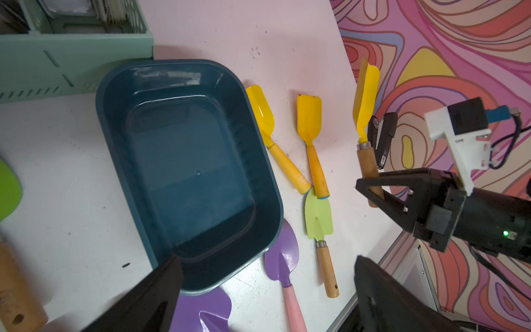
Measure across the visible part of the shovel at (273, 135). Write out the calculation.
True size ≈ 20.0 cm
Edges: (248, 87), (303, 194)
Size in the image = √((303 - 248)² + (194 - 87)²) = 120 px
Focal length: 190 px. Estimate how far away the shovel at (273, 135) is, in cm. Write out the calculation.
Depth = focal length · true size / size in the image = 190 · 20.0 / 120 = 31.7 cm
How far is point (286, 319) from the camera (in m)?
0.31
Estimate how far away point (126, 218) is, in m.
0.23
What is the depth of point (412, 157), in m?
0.52
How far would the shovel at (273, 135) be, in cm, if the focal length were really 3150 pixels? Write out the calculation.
Depth = focal length · true size / size in the image = 3150 · 20.0 / 120 = 525.0 cm
